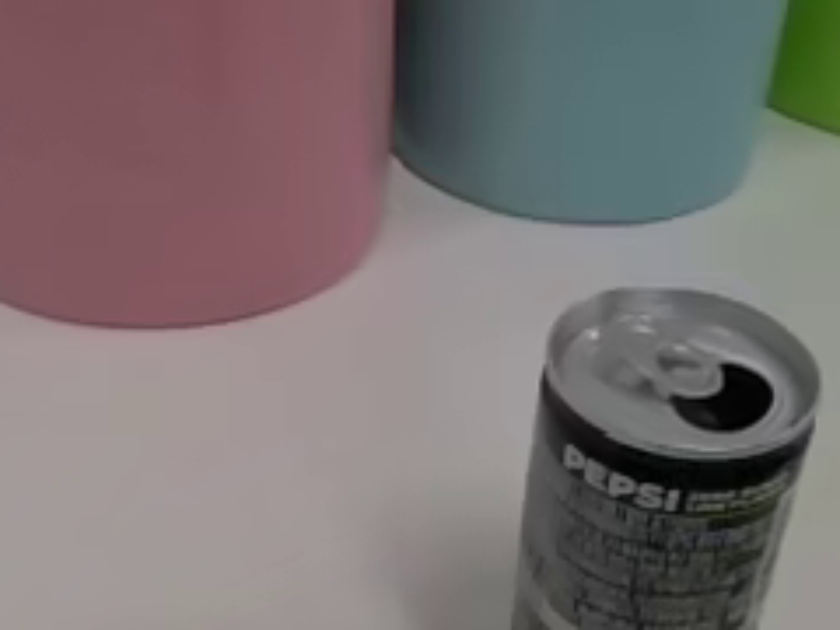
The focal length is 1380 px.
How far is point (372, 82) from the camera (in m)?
0.43
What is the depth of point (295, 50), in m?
0.39
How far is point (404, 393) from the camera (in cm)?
41.1
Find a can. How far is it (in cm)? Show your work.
Pixel: (656, 551)
Opposite edges: (518, 530), (771, 566)
Size in pixels = √((771 - 518)² + (566 - 530)²) = 256 px
Physical size ≈ 5.1 cm
Depth = focal length × physical size / size in pixels = 1380 × 5.1 / 256 = 27.5 cm
